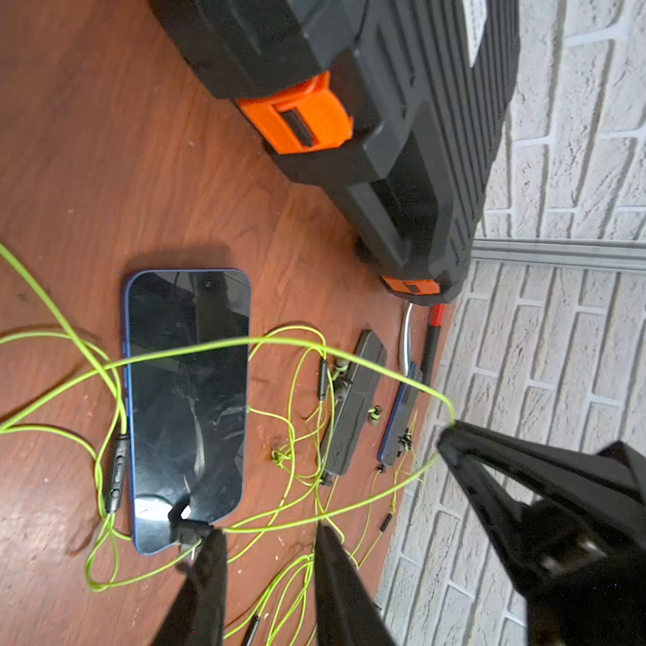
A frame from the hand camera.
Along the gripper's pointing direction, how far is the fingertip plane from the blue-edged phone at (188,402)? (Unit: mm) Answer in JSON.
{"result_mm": 98}

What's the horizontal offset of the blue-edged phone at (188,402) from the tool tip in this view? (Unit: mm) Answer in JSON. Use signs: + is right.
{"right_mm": -47}

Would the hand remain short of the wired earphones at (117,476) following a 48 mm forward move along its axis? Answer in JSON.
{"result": true}

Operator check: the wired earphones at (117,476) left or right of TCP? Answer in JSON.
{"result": "left"}

